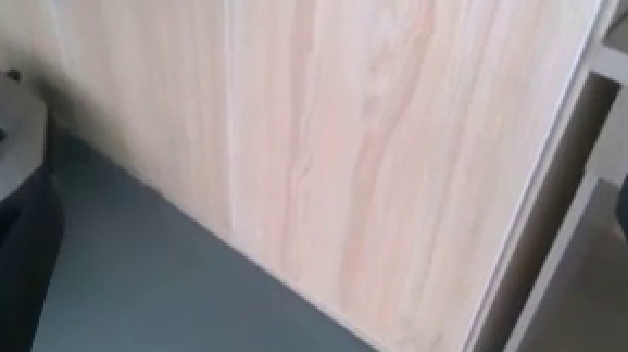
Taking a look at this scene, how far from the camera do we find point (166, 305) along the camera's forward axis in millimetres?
1175

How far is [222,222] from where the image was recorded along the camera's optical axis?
1.184m

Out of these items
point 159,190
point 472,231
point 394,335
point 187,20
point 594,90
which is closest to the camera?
point 594,90

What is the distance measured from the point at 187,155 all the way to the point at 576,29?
663 mm

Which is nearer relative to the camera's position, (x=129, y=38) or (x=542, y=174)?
(x=542, y=174)

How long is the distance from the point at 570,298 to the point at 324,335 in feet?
1.263

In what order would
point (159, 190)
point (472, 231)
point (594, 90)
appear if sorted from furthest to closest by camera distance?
point (159, 190)
point (472, 231)
point (594, 90)

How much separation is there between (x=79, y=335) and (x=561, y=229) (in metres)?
0.758

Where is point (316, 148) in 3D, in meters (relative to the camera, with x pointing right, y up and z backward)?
(0.003, 0.032, -0.935)

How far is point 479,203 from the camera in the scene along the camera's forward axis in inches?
32.02

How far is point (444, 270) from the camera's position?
0.908 meters

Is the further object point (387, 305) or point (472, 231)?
point (387, 305)

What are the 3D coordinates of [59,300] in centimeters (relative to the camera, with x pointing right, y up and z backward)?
(-42.3, -21.1, -115.4)

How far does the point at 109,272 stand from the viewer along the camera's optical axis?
1212 mm

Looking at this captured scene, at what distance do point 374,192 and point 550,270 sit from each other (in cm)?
22.9

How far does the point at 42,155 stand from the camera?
111.1 cm

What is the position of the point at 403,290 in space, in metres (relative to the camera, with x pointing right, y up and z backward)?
(0.123, -0.160, -0.979)

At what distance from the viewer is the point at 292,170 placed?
993mm

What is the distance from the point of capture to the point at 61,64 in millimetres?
1243

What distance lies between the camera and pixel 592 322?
1076mm

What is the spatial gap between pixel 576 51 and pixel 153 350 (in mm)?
781

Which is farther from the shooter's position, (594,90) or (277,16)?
(277,16)

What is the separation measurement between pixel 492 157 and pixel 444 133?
5.8 cm
